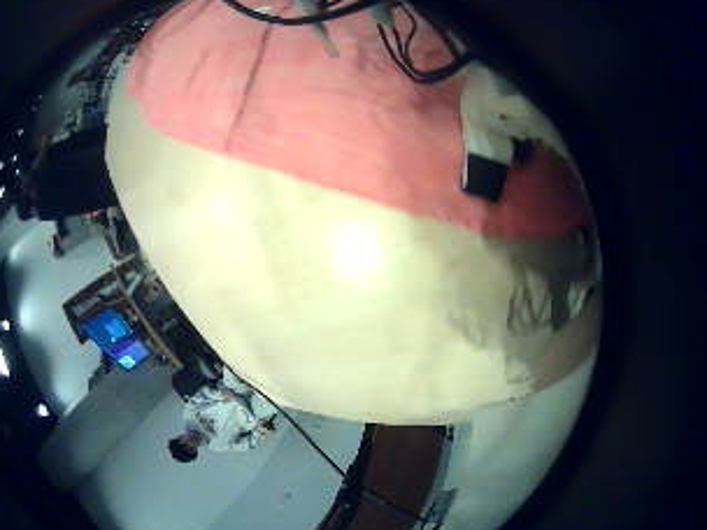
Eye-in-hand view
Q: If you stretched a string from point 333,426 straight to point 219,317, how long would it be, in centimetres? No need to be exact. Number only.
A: 176
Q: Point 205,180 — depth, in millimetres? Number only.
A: 96
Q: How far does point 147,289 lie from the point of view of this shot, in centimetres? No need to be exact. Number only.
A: 152
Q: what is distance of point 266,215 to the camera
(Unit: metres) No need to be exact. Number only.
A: 0.10
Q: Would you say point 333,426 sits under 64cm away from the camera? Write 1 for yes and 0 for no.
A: 0
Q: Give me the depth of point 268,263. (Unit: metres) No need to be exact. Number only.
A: 0.12
